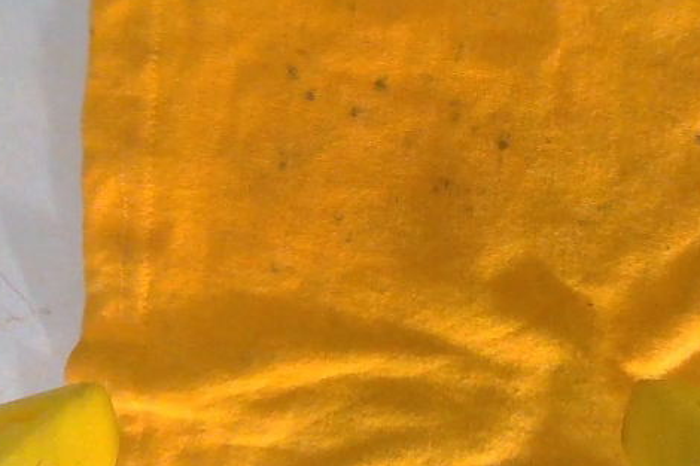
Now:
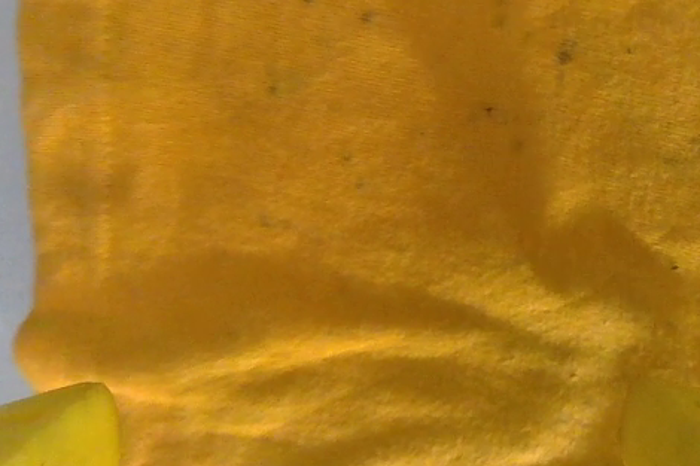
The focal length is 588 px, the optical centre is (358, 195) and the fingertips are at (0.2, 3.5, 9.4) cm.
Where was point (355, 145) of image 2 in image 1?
[345, 209]
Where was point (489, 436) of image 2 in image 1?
[452, 442]
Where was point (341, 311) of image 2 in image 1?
[334, 340]
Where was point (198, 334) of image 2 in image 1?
[218, 359]
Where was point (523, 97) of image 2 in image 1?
[472, 174]
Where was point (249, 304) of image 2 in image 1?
[260, 334]
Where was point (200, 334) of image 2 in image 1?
[219, 359]
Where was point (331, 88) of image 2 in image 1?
[327, 165]
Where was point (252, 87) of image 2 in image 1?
[266, 162]
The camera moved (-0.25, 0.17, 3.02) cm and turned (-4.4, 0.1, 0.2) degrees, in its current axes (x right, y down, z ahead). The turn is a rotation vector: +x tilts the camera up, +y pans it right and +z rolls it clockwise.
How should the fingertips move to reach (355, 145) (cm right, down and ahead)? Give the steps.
Match in image 1: (345, 209)
Lens distortion: small
Without the rotation = (345, 209) rotated by (4.4, -0.1, -0.2) degrees = (344, 164)
Parallax in y = 164 - 145 = 19 px
Pixels from centre = 164 - 195 = -31 px
Depth = (focal length * move down - pixels from centre * move ahead) / parallax = (588 * 0.17 - (-31) * 3.02) / 19 = (99.96 - (-93.62)) / 19 = 193.58 / 19 = 10.2 cm
Right of the camera = (x - centre x) * depth / focal length = (355 - 358) * 10.2 / 588 = -0.1 cm
Down from the camera = (y - centre y) * depth / focal length = (145 - 195) * 10.2 / 588 = -0.9 cm
From the fingertips = (right, down, depth) - fingertips = (-0.1, -0.9, 10.2) - (0.2, 3.5, 9.4) = (-0.3, -4.4, 0.8) cm
Between the fingers? no
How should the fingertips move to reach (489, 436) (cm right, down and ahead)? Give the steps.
Match in image 1: (452, 442)
Lens distortion: small
Without the rotation = (452, 442) rotated by (4.4, -0.1, -0.2) degrees = (449, 390)
Parallax in y = 390 - 436 = -46 px
Pixels from centre = 390 - 195 = 195 px
Depth = (focal length * move down - pixels from centre * move ahead) / parallax = (588 * 0.17 - 195 * 3.02) / (-46) = (99.96 - 588.9) / (-46) = -488.94 / (-46) = 10.6 cm
Right of the camera = (x - centre x) * depth / focal length = (489 - 358) * 10.6 / 588 = 2.4 cm
Down from the camera = (y - centre y) * depth / focal length = (436 - 195) * 10.6 / 588 = 4.3 cm
From the fingertips = (right, down, depth) - fingertips = (2.4, 4.3, 10.6) - (0.2, 3.5, 9.4) = (2.2, 0.8, 1.2) cm
Between the fingers? maybe
